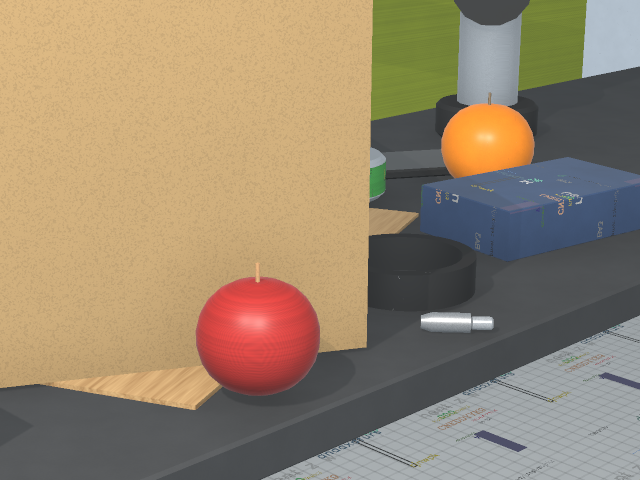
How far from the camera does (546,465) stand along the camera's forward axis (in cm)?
200.1

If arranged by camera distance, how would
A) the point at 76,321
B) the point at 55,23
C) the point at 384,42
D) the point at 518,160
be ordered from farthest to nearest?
1. the point at 384,42
2. the point at 518,160
3. the point at 76,321
4. the point at 55,23

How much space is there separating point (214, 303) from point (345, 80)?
145mm

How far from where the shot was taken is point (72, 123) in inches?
27.60

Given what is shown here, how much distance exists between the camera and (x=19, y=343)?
72.6cm

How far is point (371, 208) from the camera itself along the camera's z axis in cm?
108.8

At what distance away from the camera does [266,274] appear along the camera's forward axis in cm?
75.9

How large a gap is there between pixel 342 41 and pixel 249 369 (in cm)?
18.8

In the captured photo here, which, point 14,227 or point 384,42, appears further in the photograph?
point 384,42

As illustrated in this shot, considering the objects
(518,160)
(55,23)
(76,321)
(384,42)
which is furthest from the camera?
(384,42)

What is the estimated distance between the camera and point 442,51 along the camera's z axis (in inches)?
81.27

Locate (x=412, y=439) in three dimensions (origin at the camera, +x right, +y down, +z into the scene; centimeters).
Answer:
(14.4, 31.1, 208.4)

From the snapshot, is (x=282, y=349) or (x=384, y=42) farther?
(x=384, y=42)

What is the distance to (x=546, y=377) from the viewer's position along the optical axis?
2.33 metres

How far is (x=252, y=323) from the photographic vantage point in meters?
0.69

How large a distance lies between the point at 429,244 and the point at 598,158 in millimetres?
410

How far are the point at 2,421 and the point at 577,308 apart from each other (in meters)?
0.38

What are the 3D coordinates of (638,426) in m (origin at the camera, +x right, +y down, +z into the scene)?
(0.509, 0.298, 2.136)

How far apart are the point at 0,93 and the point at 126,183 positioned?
8.2cm

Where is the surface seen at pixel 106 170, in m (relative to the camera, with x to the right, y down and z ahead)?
(-0.114, -0.037, 0.714)

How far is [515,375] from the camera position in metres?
2.34

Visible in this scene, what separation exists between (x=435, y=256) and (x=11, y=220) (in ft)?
1.07
